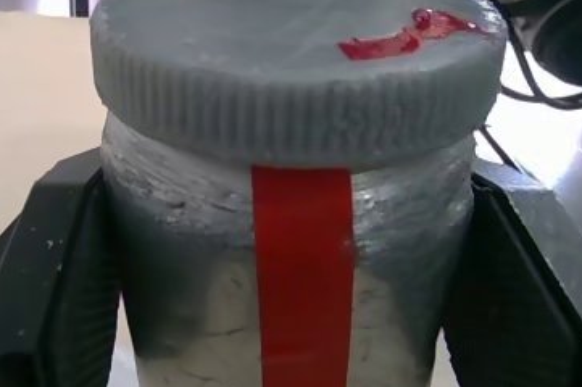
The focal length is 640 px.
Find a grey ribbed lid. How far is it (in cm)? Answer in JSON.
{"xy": [221, 62], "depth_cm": 6.2}
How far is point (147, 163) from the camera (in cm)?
7.0
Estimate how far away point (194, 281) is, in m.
0.071
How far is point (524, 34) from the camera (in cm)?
31.4
